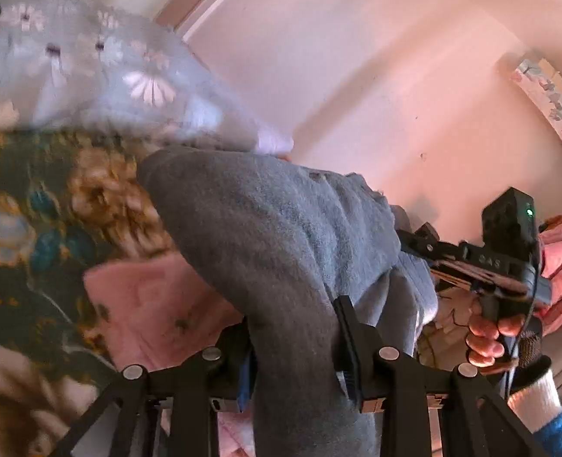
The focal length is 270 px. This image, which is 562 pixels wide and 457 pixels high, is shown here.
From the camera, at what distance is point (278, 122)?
6.385 feet

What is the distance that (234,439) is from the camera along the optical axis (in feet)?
0.445

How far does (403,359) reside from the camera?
2.84 inches

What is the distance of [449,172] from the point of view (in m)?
1.516

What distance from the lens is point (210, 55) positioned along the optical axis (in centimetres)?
220.3

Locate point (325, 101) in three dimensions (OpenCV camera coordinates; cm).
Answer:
(31.7, -92.9, 177.2)

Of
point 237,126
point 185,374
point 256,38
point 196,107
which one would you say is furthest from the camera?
point 256,38

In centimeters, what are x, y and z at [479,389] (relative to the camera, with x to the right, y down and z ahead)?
(5.9, 4.8, 5.2)

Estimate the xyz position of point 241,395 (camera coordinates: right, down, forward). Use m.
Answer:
(-0.013, 0.051, 0.069)

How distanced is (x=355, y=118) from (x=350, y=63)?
0.447 metres

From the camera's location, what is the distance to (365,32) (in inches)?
60.62

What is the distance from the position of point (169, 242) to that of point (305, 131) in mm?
1737

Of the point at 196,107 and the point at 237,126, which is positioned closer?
the point at 196,107

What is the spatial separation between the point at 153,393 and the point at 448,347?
187.6 cm

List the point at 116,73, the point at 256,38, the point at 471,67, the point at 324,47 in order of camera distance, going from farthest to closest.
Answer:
the point at 256,38 > the point at 324,47 > the point at 471,67 > the point at 116,73

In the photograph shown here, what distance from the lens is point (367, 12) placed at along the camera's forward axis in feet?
4.881

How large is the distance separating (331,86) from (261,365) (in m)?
2.011

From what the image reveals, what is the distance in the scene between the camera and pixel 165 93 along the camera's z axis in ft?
1.406

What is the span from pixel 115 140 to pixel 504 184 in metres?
2.087

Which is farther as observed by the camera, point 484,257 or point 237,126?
point 237,126

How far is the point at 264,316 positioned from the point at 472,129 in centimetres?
197.6

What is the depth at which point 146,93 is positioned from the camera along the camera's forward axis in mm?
390
